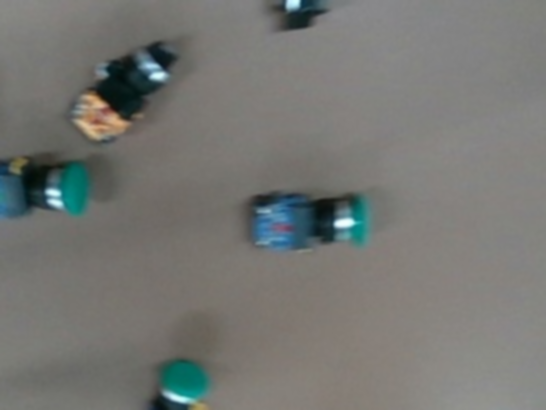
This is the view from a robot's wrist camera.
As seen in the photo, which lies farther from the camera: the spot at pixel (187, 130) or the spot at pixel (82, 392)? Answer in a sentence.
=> Of the two, the spot at pixel (187, 130) and the spot at pixel (82, 392), the farther is the spot at pixel (82, 392).
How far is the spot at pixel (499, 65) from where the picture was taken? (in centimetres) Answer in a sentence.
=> The spot at pixel (499, 65) has a depth from the camera of 45 centimeters.
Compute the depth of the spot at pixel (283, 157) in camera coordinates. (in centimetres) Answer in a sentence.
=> From the viewpoint of this photo, the spot at pixel (283, 157) is 47 centimeters away.
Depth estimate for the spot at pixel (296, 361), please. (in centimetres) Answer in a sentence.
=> From the lens, the spot at pixel (296, 361) is about 54 centimeters away.
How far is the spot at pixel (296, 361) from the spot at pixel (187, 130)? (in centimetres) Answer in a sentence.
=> The distance of the spot at pixel (296, 361) from the spot at pixel (187, 130) is about 21 centimeters.
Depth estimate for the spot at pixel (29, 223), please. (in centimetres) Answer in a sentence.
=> The camera is separated from the spot at pixel (29, 223) by 48 centimeters.
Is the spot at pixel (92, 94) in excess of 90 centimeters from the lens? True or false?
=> False.
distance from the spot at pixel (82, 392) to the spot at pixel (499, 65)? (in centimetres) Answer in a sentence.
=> The spot at pixel (499, 65) lies at a distance from the spot at pixel (82, 392) of about 41 centimeters.
